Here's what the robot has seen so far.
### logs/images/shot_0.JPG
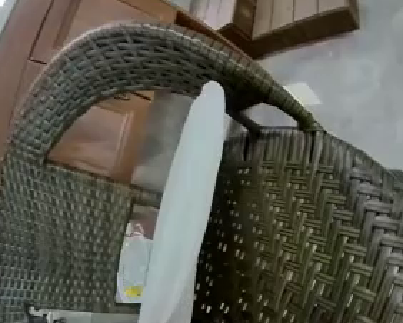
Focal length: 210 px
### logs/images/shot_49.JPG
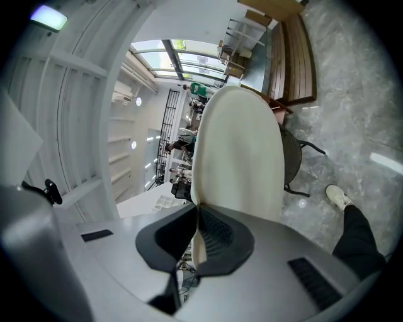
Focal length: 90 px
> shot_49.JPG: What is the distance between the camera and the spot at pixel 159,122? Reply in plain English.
The spot at pixel 159,122 has a depth from the camera of 7486 mm.
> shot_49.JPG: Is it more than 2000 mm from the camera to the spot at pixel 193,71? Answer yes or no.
yes
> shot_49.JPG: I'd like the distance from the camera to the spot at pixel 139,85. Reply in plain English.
The spot at pixel 139,85 appears at a camera distance of 5060 mm.
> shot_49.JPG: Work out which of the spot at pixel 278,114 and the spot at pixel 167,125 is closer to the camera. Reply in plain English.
Of the spot at pixel 278,114 and the spot at pixel 167,125, the camera is closer to the spot at pixel 278,114.
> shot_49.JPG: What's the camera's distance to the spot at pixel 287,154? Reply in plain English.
From the lens, the spot at pixel 287,154 is about 545 mm away.
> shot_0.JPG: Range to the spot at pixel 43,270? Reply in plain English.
The spot at pixel 43,270 sits 288 mm from the camera.
